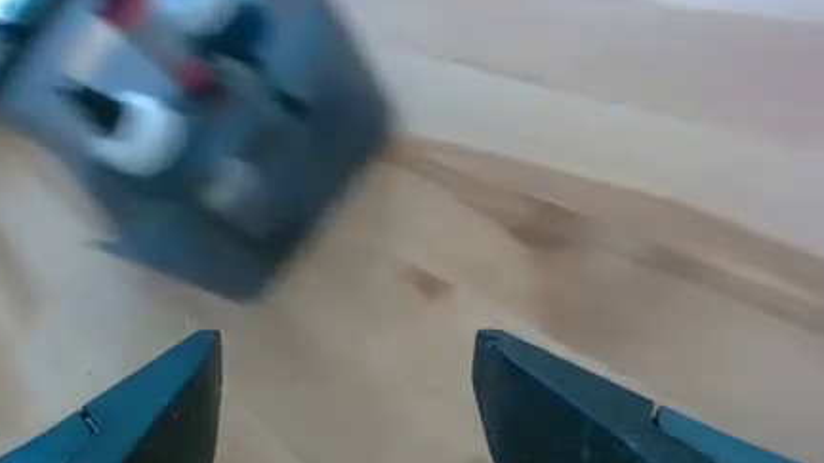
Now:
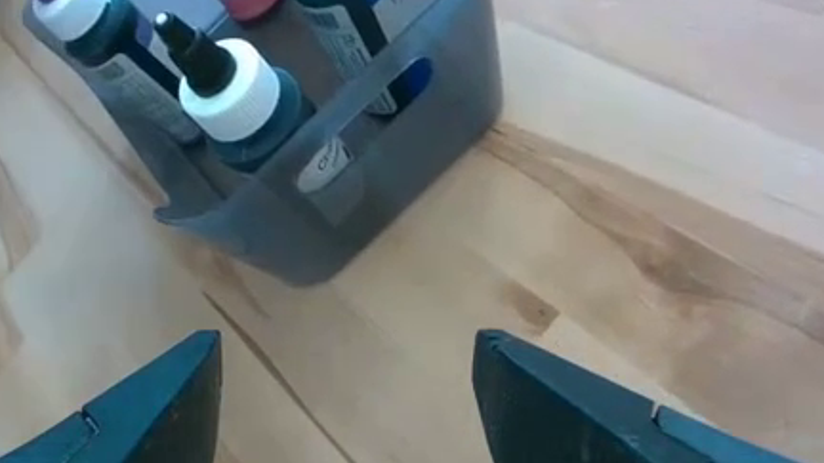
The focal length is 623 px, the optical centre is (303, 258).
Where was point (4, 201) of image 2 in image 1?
[13, 277]
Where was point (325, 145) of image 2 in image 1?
[218, 169]
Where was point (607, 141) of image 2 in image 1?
[478, 134]
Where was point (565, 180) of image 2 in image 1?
[447, 172]
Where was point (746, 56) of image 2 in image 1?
[580, 43]
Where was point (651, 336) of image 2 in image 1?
[522, 288]
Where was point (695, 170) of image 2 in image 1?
[547, 144]
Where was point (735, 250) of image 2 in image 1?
[582, 203]
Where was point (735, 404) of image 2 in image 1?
[591, 333]
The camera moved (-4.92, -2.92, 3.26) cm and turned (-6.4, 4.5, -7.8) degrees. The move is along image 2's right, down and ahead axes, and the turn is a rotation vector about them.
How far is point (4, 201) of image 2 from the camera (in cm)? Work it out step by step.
In image 1: (13, 277)
Lens distortion: small
Corrected for the turn = (13, 277) rotated by (6.4, -4.5, 7.8) degrees = (-46, 162)
Parallax in x = -46 − 4 = -50 px
Pixels from centre = -46 − 303 = -349 px
Depth = (focal length × move right − pixels from centre × move ahead) ÷ parallax = (623 × (-4.92) − (-349) × 3.26) ÷ (-50) = (-3065.16 − (-1137.74)) ÷ (-50) = -1927.42 ÷ (-50) = 38.5 cm
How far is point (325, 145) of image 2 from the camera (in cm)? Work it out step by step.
In image 1: (218, 169)
Lens distortion: small
Corrected for the turn = (218, 169) rotated by (6.4, -4.5, 7.8) degrees = (183, 80)
Parallax in x = 183 − 325 = -142 px
Pixels from centre = 183 − 303 = -120 px
Depth = (focal length × move right − pixels from centre × move ahead) ÷ parallax = (623 × (-4.92) − (-120) × 3.26) ÷ (-142) = (-3065.16 − (-391.2)) ÷ (-142) = -2673.96 ÷ (-142) = 18.8 cm
